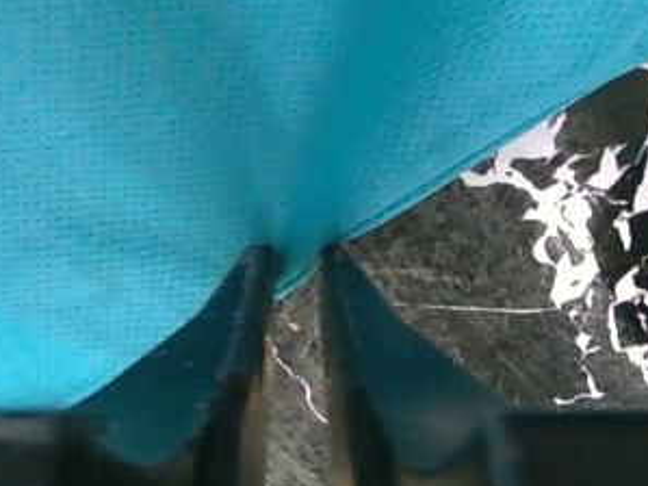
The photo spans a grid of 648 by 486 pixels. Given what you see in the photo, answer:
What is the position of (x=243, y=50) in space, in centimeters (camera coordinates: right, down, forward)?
(-1.3, -3.1, 13.3)

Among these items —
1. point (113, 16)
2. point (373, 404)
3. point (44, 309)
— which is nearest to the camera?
point (373, 404)

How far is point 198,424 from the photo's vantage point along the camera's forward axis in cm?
7.6

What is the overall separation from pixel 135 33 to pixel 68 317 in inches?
2.18

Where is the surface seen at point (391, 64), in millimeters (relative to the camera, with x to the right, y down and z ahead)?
(11, -29, 135)

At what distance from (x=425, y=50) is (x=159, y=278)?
62 mm

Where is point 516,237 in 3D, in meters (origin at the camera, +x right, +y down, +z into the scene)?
(0.035, -0.001, 0.157)

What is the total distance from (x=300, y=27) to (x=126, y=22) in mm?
27

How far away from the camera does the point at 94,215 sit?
0.145 metres

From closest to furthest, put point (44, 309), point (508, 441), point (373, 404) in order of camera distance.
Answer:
1. point (508, 441)
2. point (373, 404)
3. point (44, 309)

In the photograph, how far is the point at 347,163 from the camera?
0.144 meters

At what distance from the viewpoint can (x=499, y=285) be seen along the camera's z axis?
0.163m

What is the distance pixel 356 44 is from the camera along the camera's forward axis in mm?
133

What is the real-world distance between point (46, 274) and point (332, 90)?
0.060 metres

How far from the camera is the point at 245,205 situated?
148mm

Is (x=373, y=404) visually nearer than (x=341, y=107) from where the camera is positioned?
Yes

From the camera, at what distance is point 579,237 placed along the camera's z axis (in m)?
0.158

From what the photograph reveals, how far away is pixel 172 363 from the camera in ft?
0.311

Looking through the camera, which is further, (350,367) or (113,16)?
(113,16)

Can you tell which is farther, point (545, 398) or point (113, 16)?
point (545, 398)

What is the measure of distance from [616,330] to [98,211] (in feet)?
0.340

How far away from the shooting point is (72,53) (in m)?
0.130
